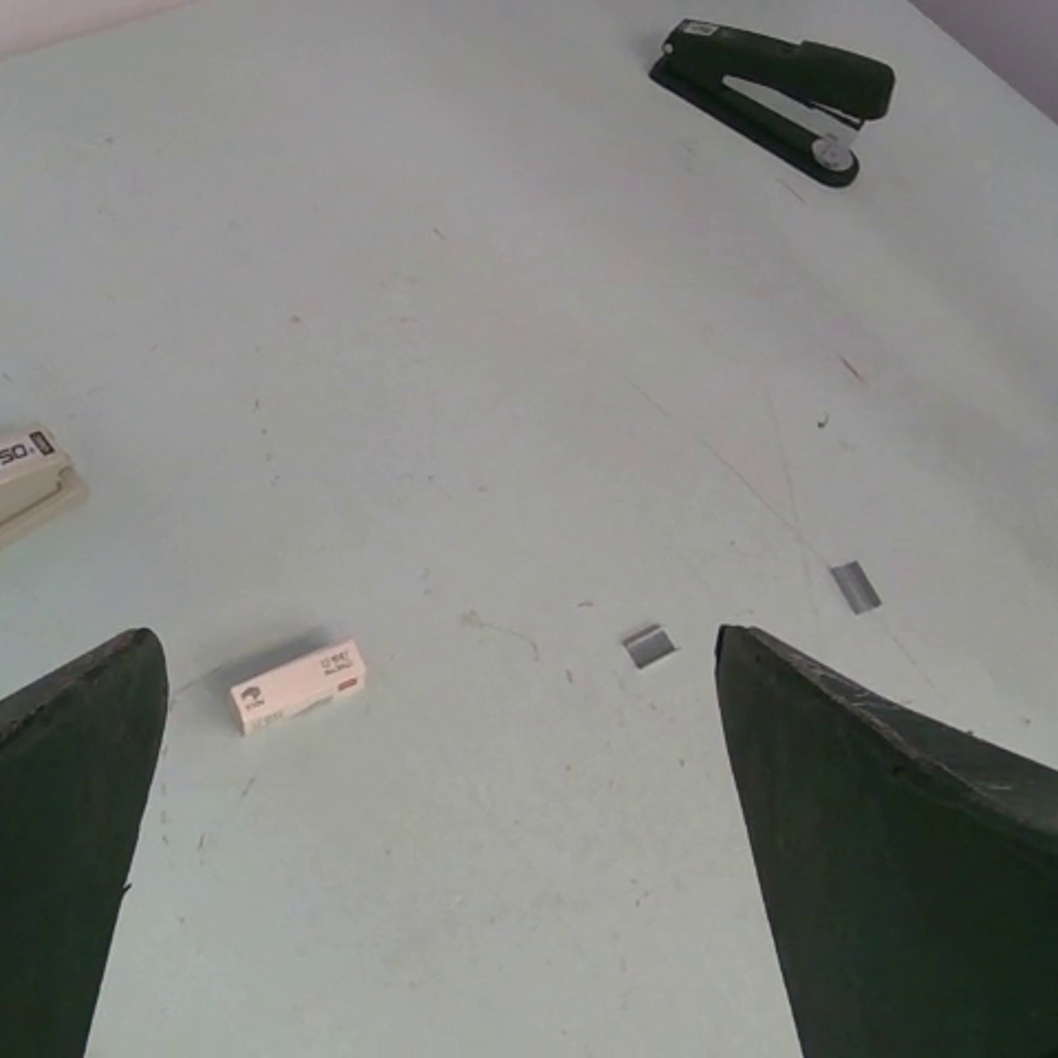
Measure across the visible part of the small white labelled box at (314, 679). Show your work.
Physical size ≈ 5.4 cm
Edges: (236, 709), (362, 662)
Apparent size = sqrt((362 - 236)^2 + (709 - 662)^2) = 134 px
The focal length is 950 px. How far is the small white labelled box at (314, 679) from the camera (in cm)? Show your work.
Distance = focal length * physical size / apparent size = 950 * 5.4 / 134 = 38.3 cm
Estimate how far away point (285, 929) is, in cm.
37.0
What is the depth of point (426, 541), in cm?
45.5
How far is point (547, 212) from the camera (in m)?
0.564
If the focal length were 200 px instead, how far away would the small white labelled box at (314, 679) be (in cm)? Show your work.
Distance = focal length * physical size / apparent size = 200 * 5.4 / 134 = 8.1 cm
